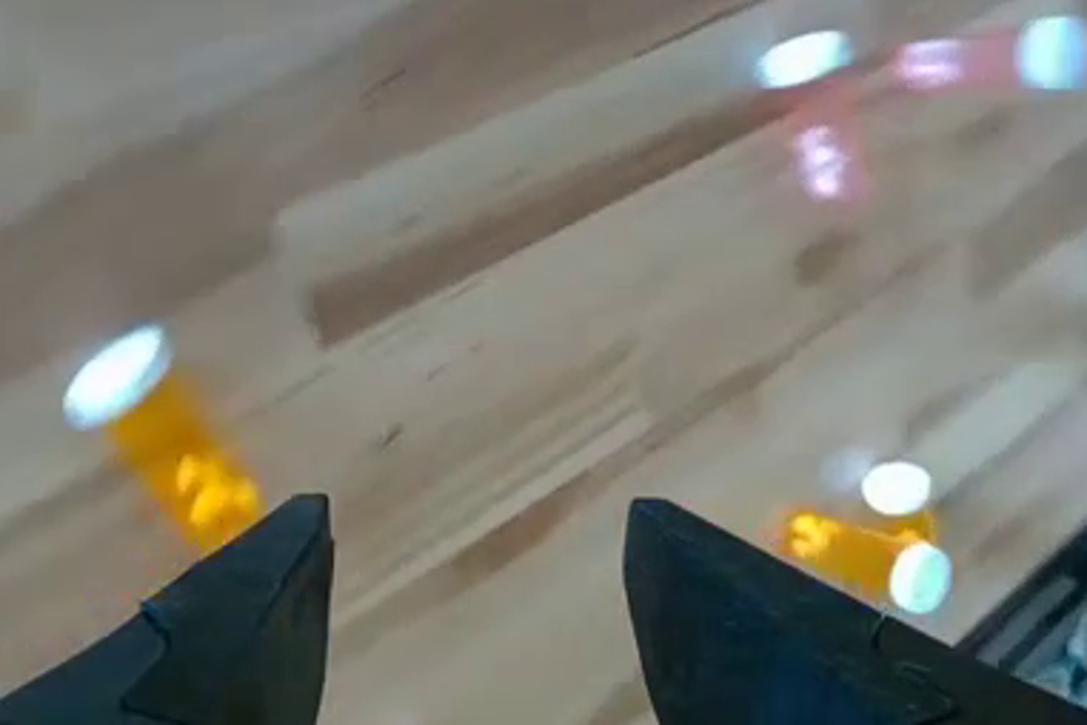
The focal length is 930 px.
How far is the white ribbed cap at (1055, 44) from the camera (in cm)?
44.0
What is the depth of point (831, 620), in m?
0.074
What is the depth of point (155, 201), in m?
0.259
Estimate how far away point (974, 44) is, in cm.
41.4
